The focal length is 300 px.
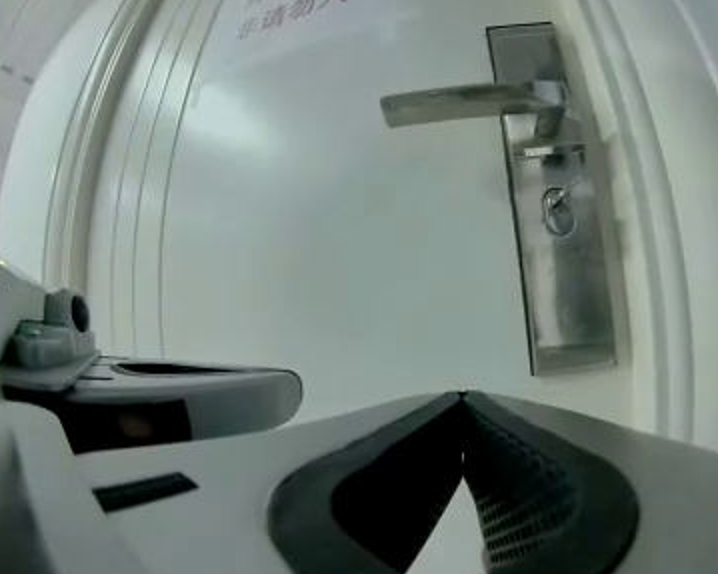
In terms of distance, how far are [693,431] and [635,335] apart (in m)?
0.09

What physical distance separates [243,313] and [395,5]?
0.38 meters

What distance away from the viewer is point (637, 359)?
0.537 feet

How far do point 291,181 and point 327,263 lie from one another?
97mm

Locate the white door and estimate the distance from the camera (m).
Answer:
(279,257), 0.313 m

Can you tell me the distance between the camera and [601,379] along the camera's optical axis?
0.599ft

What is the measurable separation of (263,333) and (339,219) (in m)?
0.14

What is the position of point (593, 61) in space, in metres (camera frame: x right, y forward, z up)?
(0.186, 0.160, 0.195)

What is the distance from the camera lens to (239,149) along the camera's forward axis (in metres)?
0.34

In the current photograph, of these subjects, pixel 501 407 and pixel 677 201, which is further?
pixel 677 201

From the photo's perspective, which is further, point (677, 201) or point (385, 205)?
point (385, 205)

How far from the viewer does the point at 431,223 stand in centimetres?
24.6

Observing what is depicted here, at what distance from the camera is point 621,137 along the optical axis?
0.15 m

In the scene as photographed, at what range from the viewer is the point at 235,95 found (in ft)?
1.17

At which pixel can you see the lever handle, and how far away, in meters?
[469,105], 0.170 meters

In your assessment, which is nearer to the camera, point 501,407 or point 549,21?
point 501,407

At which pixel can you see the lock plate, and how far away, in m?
(565, 287), 0.193 m

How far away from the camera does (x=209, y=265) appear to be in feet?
1.17

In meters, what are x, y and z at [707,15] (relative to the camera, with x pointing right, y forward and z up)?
(0.279, 0.078, 0.239)

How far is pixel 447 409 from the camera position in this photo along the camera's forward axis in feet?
0.32
